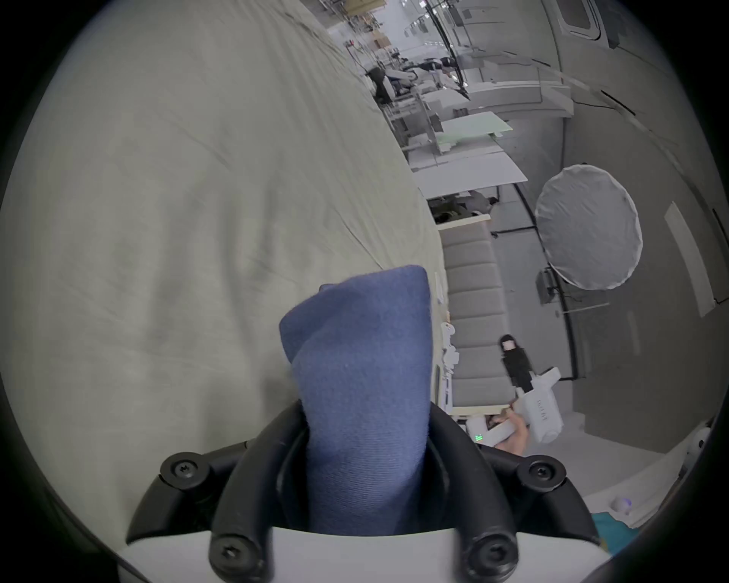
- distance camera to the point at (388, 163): 60.8 centimeters.
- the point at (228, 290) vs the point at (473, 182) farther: The point at (473, 182).
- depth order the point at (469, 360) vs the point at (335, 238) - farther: The point at (469, 360).
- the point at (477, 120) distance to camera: 295.2 centimeters.
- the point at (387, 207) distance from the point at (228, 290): 45.0 centimeters.
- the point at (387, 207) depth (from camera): 50.4 centimeters.
